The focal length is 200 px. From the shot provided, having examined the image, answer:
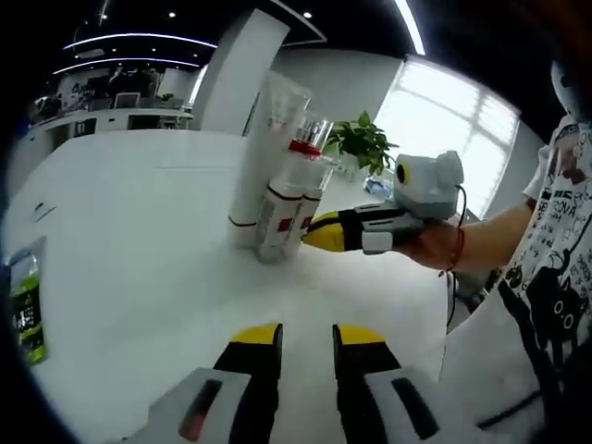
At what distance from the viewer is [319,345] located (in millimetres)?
150

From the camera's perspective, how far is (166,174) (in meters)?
0.299

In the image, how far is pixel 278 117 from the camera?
0.157 meters

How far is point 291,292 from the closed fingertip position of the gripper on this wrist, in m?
0.071

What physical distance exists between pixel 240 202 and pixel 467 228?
0.882 ft

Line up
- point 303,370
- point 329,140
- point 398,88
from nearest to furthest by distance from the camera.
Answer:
point 303,370
point 329,140
point 398,88

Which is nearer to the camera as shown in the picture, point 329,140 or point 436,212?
point 436,212

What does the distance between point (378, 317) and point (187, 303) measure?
20.3 cm

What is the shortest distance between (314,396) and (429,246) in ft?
0.623

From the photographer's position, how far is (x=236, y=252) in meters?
0.210

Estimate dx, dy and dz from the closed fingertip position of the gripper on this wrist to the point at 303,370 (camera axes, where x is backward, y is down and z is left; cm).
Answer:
(0.0, 5.6, -0.2)

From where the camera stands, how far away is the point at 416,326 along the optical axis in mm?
209

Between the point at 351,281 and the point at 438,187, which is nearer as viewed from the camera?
the point at 438,187

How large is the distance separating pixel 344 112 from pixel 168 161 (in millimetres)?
2507

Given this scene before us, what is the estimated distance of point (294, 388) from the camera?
10.9cm

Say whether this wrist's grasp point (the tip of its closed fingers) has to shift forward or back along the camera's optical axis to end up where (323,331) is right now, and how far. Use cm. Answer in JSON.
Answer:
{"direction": "forward", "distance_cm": 4.0}

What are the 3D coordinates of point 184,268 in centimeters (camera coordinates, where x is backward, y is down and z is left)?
(-16.0, 3.4, 11.6)

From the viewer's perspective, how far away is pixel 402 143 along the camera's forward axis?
1.970 m

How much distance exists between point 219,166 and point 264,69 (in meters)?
2.697

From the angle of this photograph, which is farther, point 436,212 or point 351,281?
point 351,281

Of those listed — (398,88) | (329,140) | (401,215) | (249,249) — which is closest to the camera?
(401,215)

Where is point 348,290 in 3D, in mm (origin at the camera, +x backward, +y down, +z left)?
(-228, 71, -53)

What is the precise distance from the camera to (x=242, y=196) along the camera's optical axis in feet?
0.600

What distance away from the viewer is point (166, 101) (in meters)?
2.136

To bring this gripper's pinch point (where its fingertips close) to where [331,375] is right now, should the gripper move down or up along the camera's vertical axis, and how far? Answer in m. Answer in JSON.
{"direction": "down", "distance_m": 0.065}

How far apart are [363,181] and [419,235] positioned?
0.924 meters

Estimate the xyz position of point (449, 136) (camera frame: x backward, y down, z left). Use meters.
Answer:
(-1.591, -1.124, -1.675)
